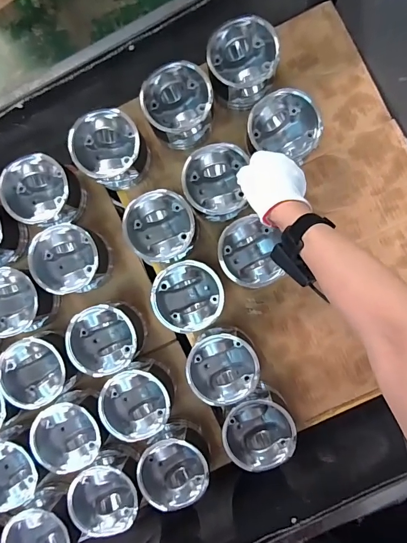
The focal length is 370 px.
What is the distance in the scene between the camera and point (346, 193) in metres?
0.645

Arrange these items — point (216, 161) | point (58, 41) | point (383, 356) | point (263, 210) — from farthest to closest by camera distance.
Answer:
1. point (58, 41)
2. point (216, 161)
3. point (263, 210)
4. point (383, 356)

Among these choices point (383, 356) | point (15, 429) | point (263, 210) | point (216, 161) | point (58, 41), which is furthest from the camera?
point (58, 41)

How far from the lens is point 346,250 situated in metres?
0.399

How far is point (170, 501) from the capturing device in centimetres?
57.9

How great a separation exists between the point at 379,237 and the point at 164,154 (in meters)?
0.411

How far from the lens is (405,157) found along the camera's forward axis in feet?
2.088

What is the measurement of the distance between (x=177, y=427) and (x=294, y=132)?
543 millimetres

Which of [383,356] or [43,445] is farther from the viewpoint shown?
[43,445]

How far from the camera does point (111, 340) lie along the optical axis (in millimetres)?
641

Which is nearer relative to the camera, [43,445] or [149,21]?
[149,21]

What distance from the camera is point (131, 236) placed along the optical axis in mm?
596

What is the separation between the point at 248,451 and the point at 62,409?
1.022 feet

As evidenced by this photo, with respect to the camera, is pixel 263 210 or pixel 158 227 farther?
pixel 158 227

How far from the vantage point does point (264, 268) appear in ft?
1.909

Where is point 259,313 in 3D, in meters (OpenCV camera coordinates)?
(0.101, 0.075, 0.660)

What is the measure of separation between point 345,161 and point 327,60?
0.186 metres

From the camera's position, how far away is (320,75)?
65.3cm

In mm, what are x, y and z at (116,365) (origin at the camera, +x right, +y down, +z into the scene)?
(-140, 151, 583)

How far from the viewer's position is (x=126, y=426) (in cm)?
59.5

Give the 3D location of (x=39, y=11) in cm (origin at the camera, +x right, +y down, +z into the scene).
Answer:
(-54.5, -86.4, 121.2)

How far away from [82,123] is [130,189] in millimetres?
138

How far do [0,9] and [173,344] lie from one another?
1.267 metres
